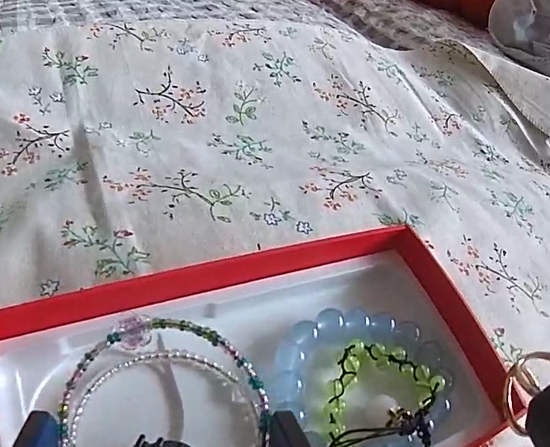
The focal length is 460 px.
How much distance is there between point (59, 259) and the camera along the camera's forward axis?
20.4 cm

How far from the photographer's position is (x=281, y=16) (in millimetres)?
461

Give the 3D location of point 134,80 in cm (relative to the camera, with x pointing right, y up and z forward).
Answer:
(-10.3, 11.5, 33.9)

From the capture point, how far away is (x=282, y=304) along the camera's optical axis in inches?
6.66

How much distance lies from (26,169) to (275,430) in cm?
25.7

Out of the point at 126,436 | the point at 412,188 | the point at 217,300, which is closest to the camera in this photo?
the point at 126,436

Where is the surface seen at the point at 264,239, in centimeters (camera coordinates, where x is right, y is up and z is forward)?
(-0.6, -0.8, 24.2)

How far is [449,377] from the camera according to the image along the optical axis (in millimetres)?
157

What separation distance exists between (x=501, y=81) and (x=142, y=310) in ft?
1.59

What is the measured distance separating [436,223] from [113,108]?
24.3 cm

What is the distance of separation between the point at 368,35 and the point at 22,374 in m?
0.60

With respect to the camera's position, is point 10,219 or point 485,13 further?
point 485,13

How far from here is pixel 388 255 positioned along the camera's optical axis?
0.19 meters

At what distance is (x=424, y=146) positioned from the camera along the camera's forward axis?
399mm

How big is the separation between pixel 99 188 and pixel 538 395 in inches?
9.36

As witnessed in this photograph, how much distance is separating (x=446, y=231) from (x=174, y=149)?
0.617 ft

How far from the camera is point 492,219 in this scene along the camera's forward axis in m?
0.31

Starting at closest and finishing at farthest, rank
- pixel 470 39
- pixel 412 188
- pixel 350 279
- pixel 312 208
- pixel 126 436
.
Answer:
pixel 126 436 < pixel 350 279 < pixel 312 208 < pixel 412 188 < pixel 470 39

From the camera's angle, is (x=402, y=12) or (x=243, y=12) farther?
(x=402, y=12)

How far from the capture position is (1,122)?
28.5 cm

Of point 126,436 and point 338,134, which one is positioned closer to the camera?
point 126,436

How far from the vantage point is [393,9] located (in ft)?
2.07

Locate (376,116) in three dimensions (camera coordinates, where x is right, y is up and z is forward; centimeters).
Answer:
(9.2, 9.5, 39.7)
